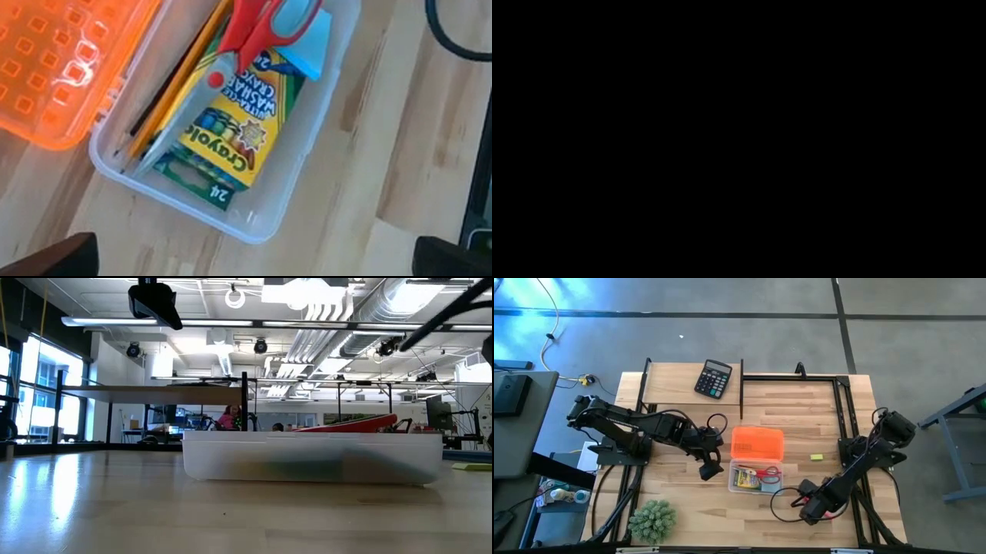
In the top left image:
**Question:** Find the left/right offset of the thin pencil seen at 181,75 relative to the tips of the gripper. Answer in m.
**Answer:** Left 0.04 m.

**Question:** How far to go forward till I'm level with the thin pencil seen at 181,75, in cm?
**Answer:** 21 cm.

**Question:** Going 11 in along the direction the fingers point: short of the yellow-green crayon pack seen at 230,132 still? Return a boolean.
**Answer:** False

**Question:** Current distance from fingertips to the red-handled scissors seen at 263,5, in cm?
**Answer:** 23 cm.

